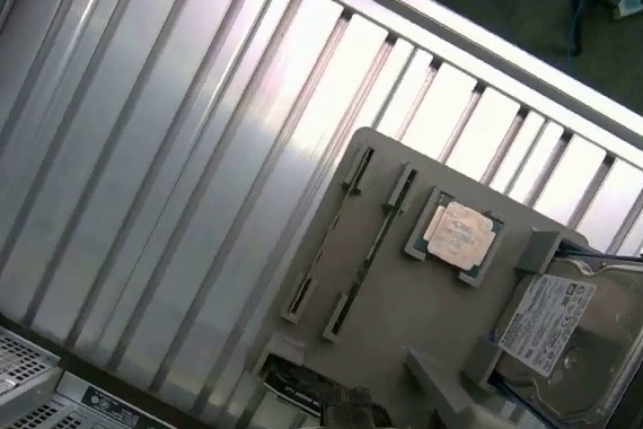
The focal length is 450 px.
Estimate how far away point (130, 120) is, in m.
0.350
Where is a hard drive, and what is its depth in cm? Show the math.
Position in the image: (578, 329)
Endpoints: (548, 422), (622, 263)
Apparent size = sqrt((622 - 548)**2 + (422 - 263)**2) = 175 px
Real size ~ 9.9 cm
Depth = focal length * real size / apparent size = 450 * 9.9 / 175 = 25.5 cm
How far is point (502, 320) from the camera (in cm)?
34.3
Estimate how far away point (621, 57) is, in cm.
112.2
